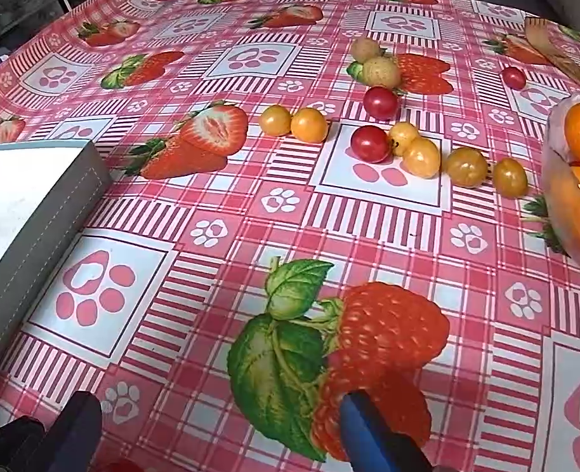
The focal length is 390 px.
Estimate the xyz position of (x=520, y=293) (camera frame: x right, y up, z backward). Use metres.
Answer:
(0.106, -0.021, -0.154)

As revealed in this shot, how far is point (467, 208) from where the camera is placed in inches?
7.42

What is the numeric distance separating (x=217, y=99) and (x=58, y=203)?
0.472 ft

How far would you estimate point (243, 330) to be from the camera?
15.7cm

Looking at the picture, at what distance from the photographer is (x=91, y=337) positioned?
0.527ft

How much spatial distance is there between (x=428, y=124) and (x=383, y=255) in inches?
4.49

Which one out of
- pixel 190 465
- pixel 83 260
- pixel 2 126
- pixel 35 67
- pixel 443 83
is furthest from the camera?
pixel 35 67

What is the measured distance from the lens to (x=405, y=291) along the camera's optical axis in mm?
162

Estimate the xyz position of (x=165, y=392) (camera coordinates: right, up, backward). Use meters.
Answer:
(-0.049, -0.062, -0.141)

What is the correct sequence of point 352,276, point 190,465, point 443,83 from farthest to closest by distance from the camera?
1. point 443,83
2. point 352,276
3. point 190,465

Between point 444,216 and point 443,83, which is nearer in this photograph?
point 444,216

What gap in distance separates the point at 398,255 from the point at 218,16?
0.407 m

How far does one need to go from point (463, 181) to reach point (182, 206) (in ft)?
0.502

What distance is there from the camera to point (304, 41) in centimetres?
33.8

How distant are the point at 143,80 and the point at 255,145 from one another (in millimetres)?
177

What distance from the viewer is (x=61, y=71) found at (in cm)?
39.2

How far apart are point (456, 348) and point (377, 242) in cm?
6.1

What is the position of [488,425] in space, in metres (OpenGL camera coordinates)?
(0.078, -0.066, -0.120)

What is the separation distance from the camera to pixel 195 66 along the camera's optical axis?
0.334 metres

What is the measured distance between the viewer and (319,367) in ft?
0.469

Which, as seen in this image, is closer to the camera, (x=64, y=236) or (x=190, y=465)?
(x=190, y=465)

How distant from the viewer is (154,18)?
1.585ft

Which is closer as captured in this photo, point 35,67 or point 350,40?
point 350,40
